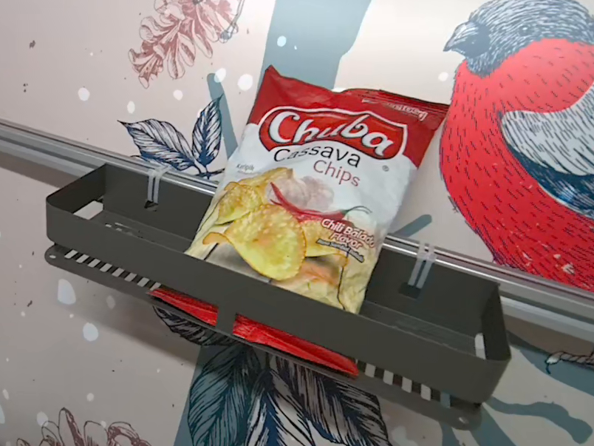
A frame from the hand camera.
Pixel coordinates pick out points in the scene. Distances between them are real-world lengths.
- What is the distance between the spot at pixel <360, 160> and the spot at pixel <244, 360>, measured point to point?
- 26.7 cm
- What's the depth to the spot at pixel <360, 160>?
- 48.1 cm
- which one is more distant the spot at pixel <294, 120> or the spot at pixel <124, 245>
- the spot at pixel <294, 120>
- the depth at the spot at pixel <244, 360>?
- 60.2 cm
- Depth to the spot at pixel <81, 359>, please.
- 62.3 cm
